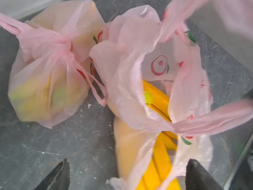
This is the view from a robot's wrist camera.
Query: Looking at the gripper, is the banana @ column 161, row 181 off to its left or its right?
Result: Right, judging by the image.
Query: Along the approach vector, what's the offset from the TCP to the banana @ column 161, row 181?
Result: About 111 millimeters, forward only.
